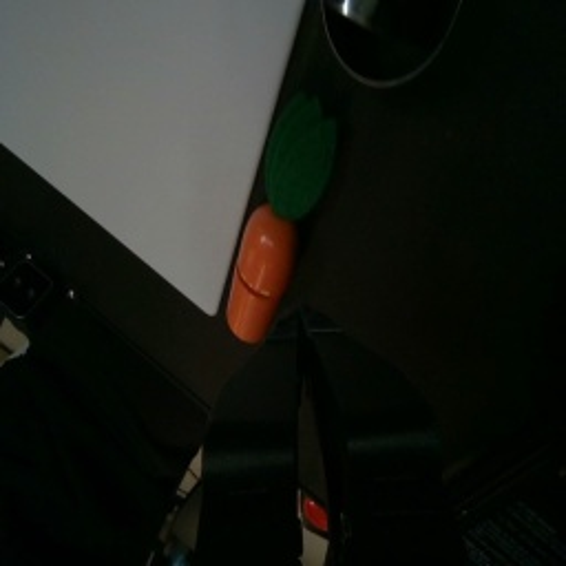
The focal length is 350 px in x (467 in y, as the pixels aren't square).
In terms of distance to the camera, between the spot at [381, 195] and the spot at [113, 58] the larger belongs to the spot at [113, 58].
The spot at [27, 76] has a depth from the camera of 26 cm.
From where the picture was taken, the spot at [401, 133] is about 17 cm away.
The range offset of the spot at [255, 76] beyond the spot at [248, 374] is 10 cm.
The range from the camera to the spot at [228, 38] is 19 cm.
